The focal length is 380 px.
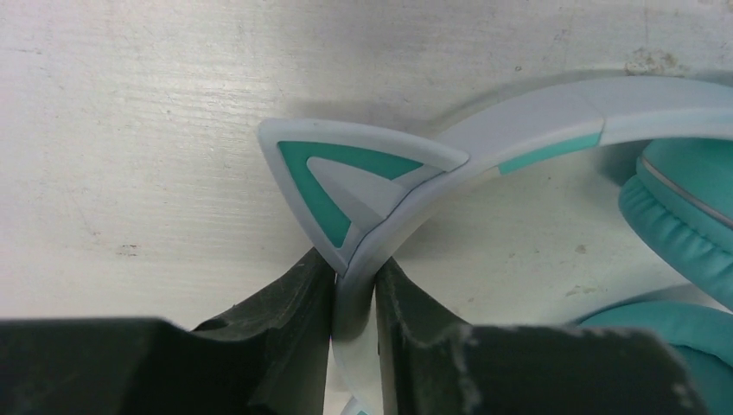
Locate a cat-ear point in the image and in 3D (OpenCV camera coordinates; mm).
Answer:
[346, 173], at (-5, -11, 108)

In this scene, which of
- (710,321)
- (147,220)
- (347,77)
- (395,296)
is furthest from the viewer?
(710,321)

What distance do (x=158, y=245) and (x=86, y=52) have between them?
0.07 meters

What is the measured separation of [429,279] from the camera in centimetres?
16.4

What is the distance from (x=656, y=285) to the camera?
17.4 cm

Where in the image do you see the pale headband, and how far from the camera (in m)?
(536, 121), 0.106 m

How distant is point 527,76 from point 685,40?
49 mm

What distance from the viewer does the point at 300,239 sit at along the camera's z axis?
14.8cm

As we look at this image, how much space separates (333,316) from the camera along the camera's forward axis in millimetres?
139

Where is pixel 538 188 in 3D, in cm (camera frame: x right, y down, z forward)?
(6.6, -0.9, 14.1)

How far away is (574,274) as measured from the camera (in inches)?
6.59

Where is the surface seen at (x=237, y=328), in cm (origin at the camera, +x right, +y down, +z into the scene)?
(-2.3, 2.1, 6.8)

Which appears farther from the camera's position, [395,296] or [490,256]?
[490,256]

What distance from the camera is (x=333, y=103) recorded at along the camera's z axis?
119 mm

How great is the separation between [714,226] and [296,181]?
107 mm

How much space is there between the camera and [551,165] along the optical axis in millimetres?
136

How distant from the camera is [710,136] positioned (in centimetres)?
9.8

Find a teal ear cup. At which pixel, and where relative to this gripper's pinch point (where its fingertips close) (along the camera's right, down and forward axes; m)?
[683, 207], offset (0.087, -0.018, -0.054)

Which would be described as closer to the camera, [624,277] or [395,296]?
[395,296]

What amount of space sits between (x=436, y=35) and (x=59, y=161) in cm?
13.0
